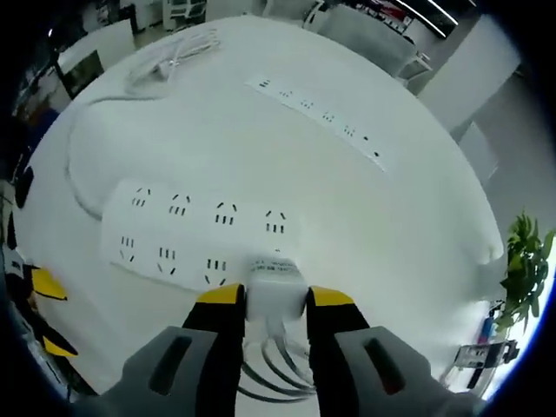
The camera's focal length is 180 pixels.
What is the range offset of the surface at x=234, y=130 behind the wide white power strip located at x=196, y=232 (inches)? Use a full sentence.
The range offset of the surface at x=234, y=130 beyond the wide white power strip located at x=196, y=232 is 2.2 inches.
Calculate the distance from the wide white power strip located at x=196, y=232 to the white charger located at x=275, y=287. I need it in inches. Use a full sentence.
The distance from the wide white power strip located at x=196, y=232 to the white charger located at x=275, y=287 is 3.8 inches.
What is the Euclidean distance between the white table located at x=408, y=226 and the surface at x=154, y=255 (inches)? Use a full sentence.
The real-world distance between the white table located at x=408, y=226 and the surface at x=154, y=255 is approximately 13.2 inches.
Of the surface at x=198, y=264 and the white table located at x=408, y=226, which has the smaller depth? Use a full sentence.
Between the white table located at x=408, y=226 and the surface at x=198, y=264, the nearer to the camera turns out to be the surface at x=198, y=264.
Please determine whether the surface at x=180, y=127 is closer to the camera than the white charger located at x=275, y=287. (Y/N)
N
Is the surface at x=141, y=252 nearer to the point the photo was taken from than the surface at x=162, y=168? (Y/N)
Y
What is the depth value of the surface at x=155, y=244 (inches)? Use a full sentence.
The distance from the camera to the surface at x=155, y=244 comes out to 5.8 inches.
